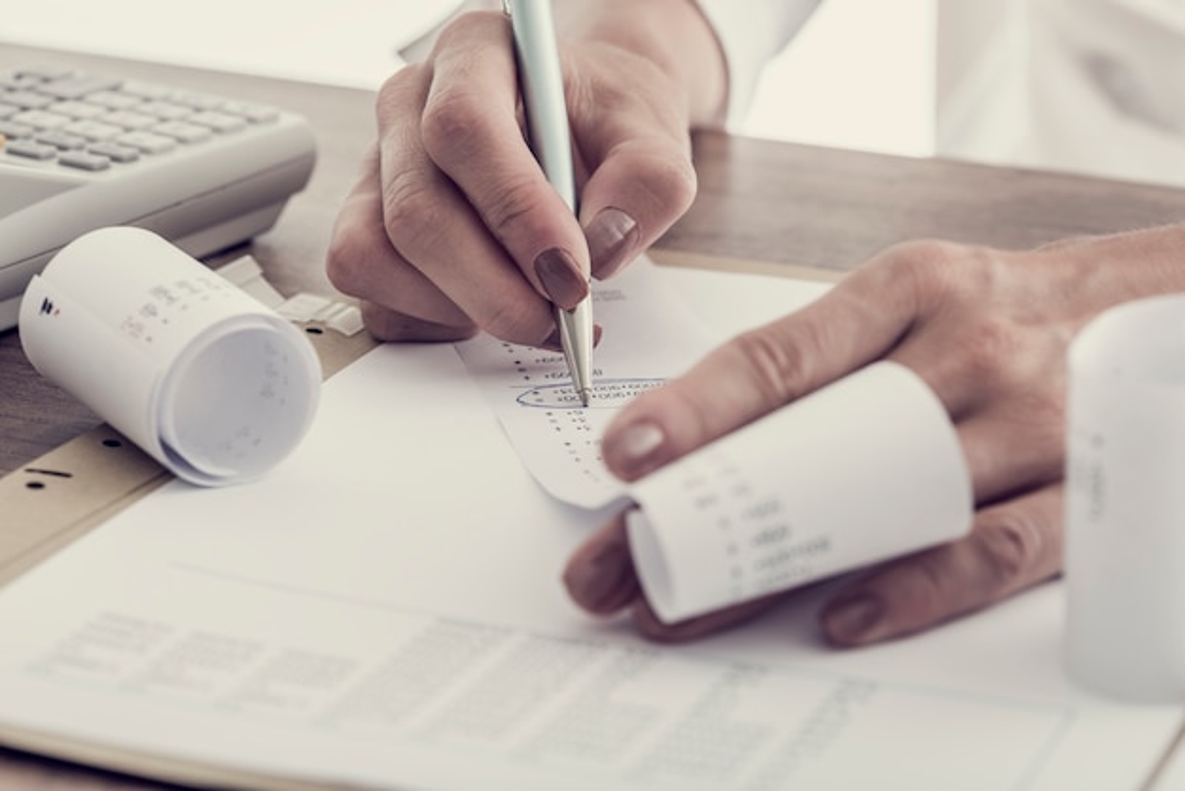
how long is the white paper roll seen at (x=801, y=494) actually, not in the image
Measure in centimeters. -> roughly 5.6 cm
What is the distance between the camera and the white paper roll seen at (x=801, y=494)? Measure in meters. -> roughly 0.447 m
